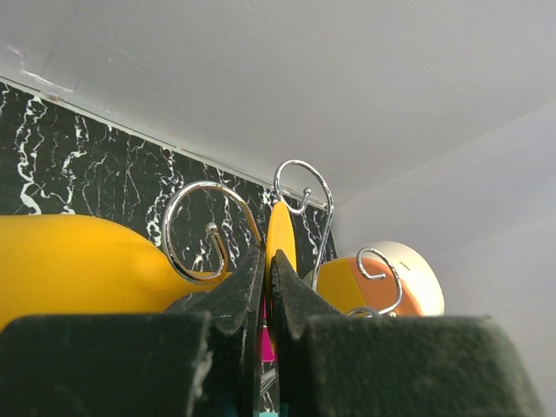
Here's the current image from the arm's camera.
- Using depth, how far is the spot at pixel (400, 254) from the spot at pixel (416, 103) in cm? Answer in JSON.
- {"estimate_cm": 31.2}
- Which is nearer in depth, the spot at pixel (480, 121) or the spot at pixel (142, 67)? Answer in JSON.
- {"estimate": "spot at pixel (142, 67)"}
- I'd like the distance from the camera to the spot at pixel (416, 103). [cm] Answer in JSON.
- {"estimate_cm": 68.8}
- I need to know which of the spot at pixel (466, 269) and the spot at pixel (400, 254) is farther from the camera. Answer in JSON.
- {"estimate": "spot at pixel (466, 269)"}
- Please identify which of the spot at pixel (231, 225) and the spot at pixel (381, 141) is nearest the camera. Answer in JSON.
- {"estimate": "spot at pixel (231, 225)"}
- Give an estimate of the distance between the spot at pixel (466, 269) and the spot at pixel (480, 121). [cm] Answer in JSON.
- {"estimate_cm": 33.2}
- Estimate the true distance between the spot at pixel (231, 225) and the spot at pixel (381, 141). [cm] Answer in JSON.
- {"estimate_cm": 39.9}
